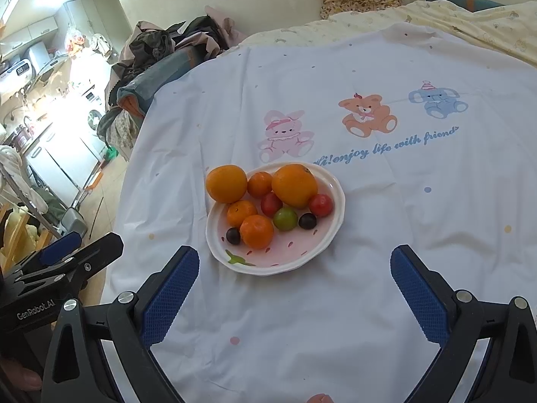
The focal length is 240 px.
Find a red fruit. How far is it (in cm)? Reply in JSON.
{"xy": [321, 205], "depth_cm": 29.7}
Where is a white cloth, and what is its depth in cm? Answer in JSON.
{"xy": [465, 179], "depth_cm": 26.8}
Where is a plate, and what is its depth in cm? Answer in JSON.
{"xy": [294, 248], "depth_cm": 29.1}
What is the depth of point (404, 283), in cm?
9.1
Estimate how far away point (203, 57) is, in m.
0.885
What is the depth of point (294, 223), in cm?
30.7
